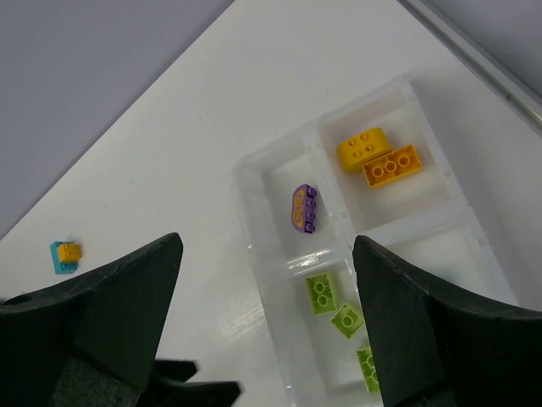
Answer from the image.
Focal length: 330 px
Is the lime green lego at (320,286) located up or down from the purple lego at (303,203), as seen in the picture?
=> down
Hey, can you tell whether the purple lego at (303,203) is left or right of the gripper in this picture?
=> right
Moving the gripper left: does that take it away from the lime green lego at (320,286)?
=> yes
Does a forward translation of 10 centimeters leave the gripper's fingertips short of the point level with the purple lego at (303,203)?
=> yes
